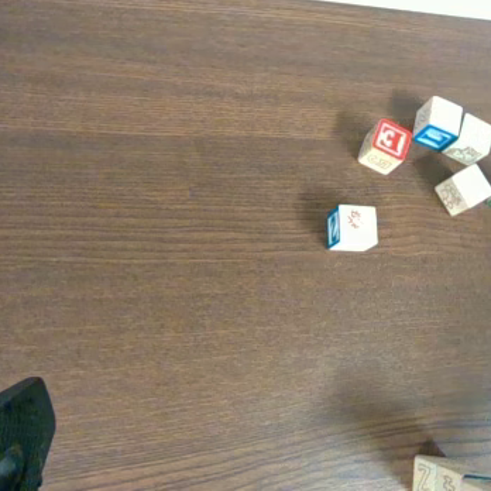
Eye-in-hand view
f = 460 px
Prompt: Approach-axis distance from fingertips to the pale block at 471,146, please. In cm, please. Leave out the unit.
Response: 32.8

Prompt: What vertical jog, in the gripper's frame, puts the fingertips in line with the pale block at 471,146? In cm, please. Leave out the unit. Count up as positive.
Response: -3.2

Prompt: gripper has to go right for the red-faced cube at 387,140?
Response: Yes.

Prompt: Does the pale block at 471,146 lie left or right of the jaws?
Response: right

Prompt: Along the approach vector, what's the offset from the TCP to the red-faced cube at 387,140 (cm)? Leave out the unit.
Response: 30.9

